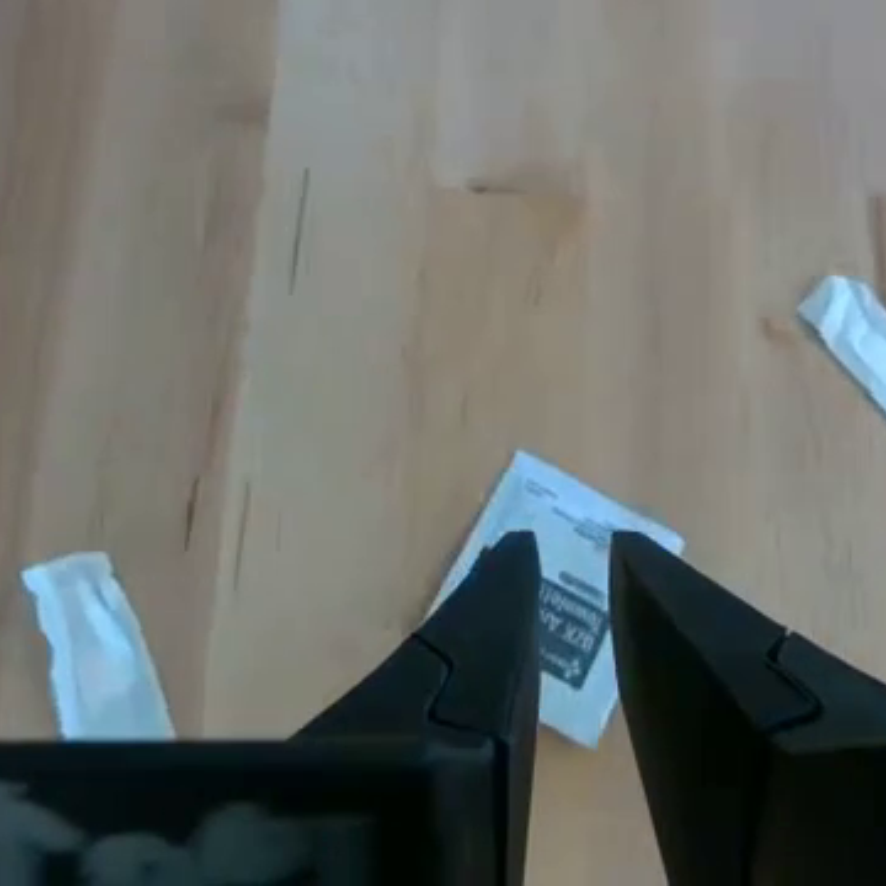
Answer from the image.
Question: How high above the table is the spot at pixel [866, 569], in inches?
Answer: ~0.0 inches.

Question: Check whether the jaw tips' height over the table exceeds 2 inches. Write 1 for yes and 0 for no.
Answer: 1.

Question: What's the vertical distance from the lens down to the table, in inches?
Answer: ~7.8 inches.

